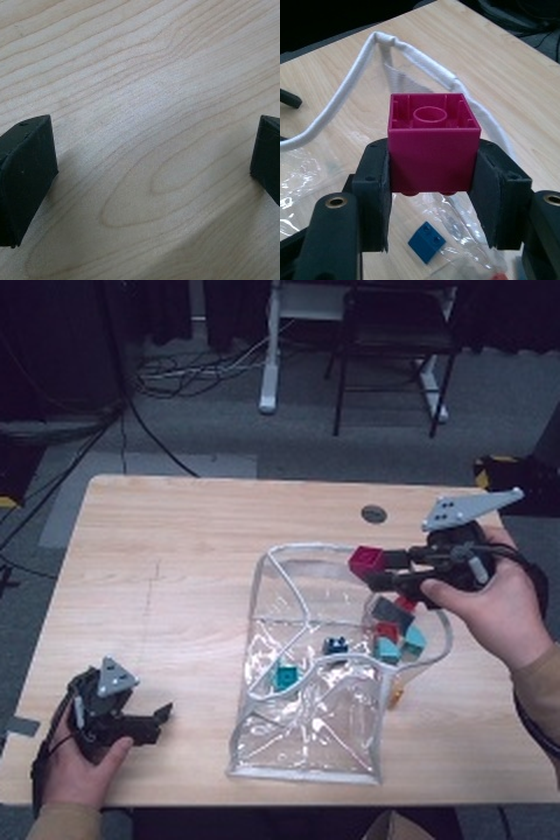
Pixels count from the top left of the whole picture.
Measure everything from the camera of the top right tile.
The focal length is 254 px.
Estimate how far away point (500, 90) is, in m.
0.435
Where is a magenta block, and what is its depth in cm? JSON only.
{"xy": [435, 145], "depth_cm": 9.0}
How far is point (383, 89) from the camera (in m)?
0.453
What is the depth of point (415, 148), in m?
0.091
